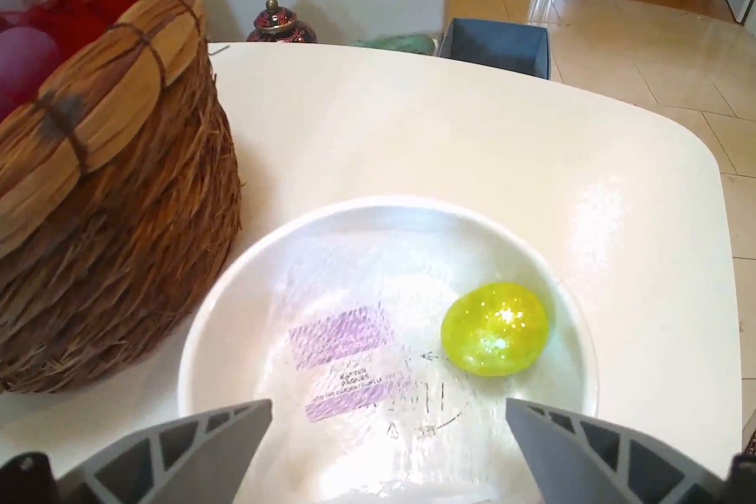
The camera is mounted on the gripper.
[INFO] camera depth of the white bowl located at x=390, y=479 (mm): 151
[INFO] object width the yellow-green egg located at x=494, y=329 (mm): 39
